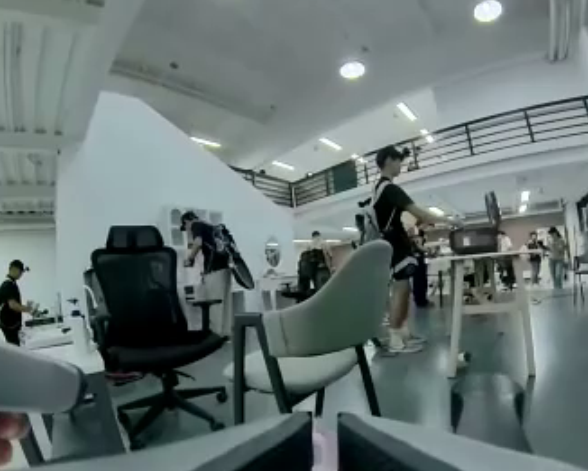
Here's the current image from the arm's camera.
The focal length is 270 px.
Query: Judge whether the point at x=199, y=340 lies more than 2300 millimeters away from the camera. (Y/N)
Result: N.
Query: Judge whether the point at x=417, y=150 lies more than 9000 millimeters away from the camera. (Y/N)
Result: N.
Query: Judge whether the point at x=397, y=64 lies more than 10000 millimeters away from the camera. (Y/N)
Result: N.
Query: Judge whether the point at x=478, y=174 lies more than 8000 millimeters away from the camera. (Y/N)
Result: N.
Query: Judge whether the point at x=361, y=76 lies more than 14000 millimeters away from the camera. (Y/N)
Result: N.
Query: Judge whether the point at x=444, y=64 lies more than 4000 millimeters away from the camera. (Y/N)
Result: Y.
